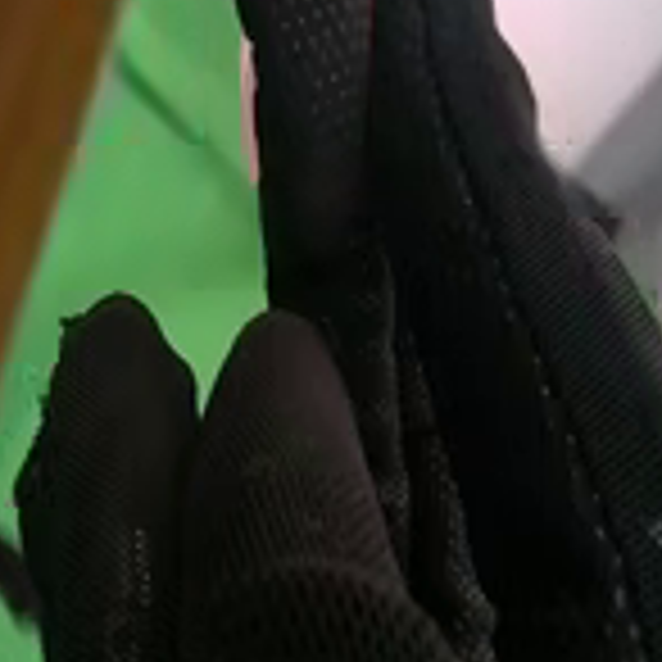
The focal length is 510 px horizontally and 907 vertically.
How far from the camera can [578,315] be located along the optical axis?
0.209 feet

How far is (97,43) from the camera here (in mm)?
335

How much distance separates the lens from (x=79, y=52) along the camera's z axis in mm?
316

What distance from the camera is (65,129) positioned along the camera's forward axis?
1.046 feet

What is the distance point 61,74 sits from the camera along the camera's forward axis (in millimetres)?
301
